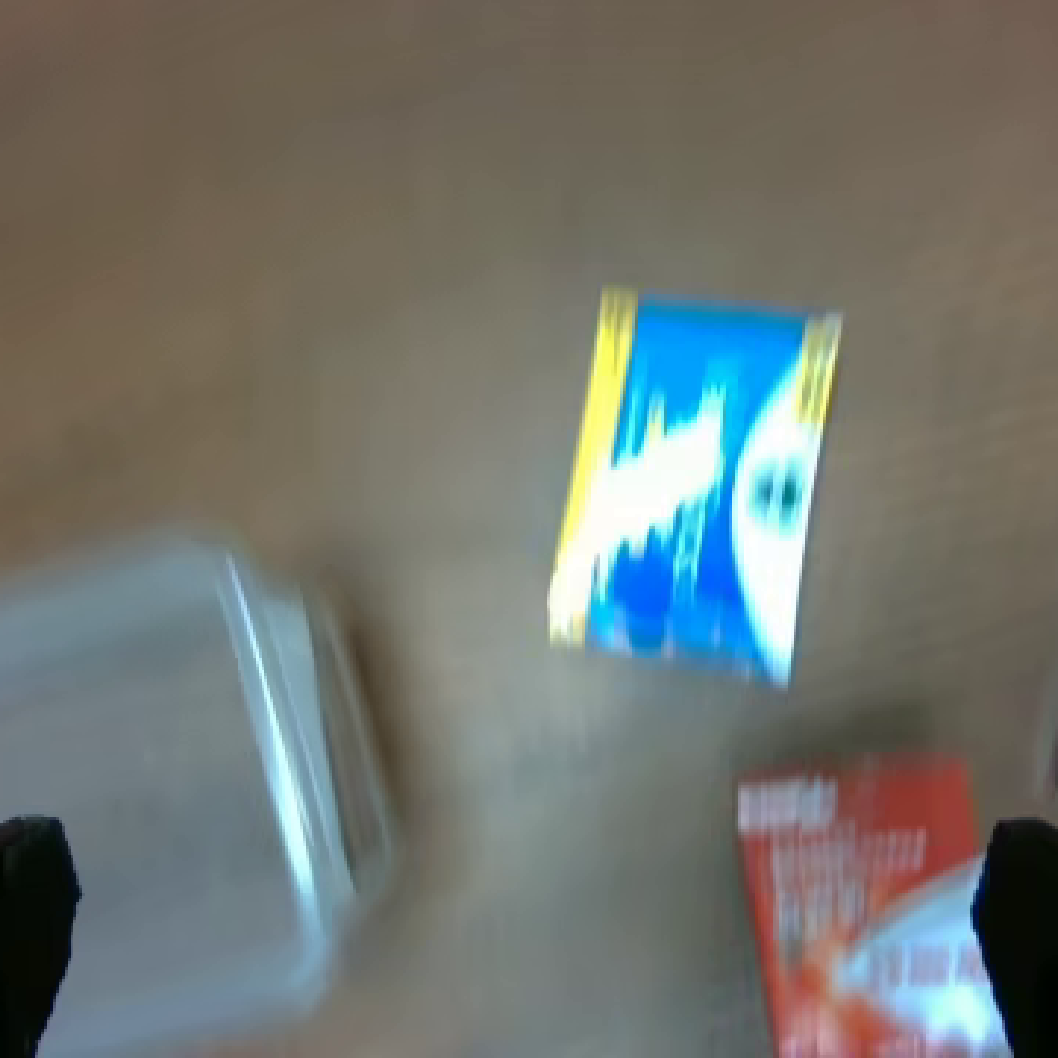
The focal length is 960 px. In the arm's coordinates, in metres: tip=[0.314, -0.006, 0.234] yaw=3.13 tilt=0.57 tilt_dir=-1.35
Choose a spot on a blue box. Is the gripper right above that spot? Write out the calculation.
Blue box: at (697, 483)
Where the gripper would land: (618, 712)
Error right in the image ≈ 0.028 m
Error up in the image ≈ 0.077 m
Image right, in the arm's axes = (cos(yaw), sin(yaw)) = (cos(3.13), sin(3.13)) = (-1.000, 0.012)
Image up, in the arm's axes = (-sin(yaw), cos(yaw)) = (-0.012, -1.000)
Move = error right × image right + error up × image up = 0.028 × (-1.000, 0.012) + 0.077 × (-0.012, -1.000) = (-0.029, -0.077) m
New position = tip + move = (0.314, -0.006) + (-0.029, -0.077) = (0.285, -0.083) m
Distance to move = √((-0.029)² + (-0.077)²) = 0.082 m
Lined up (within 0.02 m)? 0.082 ≥ 0.02, so no
